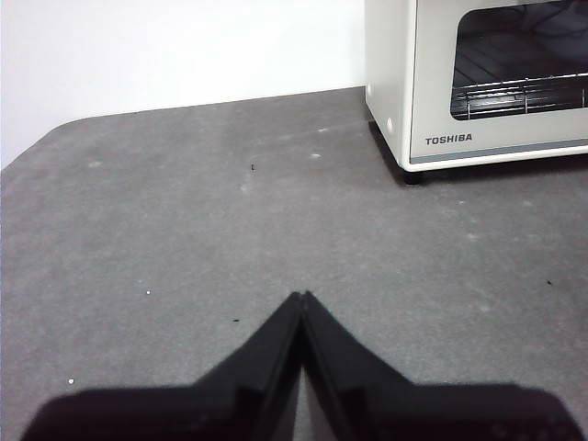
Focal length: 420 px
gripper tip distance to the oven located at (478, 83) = 0.304 m
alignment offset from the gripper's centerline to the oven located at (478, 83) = right by 0.146 m, then up by 0.057 m
